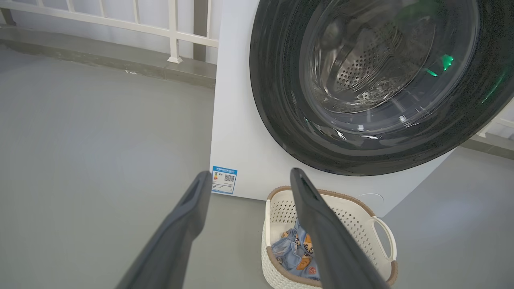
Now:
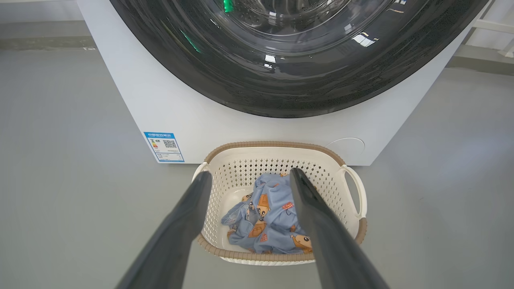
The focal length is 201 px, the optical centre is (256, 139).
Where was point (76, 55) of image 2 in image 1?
[119, 76]
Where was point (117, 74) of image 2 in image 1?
[219, 121]
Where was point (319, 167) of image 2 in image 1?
[349, 215]
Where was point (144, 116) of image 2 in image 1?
[222, 153]
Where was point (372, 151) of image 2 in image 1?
[386, 206]
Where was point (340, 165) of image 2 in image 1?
[371, 216]
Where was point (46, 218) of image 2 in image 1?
[101, 232]
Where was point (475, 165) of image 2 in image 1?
[459, 227]
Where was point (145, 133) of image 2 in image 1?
[213, 167]
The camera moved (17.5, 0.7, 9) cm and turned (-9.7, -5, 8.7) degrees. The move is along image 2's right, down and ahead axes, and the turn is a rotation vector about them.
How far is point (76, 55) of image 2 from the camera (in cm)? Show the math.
In image 1: (119, 76)
Lens distortion: too large to triangulate
Estimated depth ≈ 86.1 cm
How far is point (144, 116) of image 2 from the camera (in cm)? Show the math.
In image 1: (222, 153)
Lens distortion: small
Without the rotation = (222, 153) rotated by (9.7, 5, -8.7) degrees = (240, 123)
Parallax in x = 240 - 144 = 96 px
Pixels from centre = 240 - 256 = -16 px
Depth = (focal length * move right - pixels from centre * move ahead) / parallax = (201 * 17.5 - (-16) * 9) / 96 = (3517.5 - (-144)) / 96 = 3661.5 / 96 = 38.1 cm
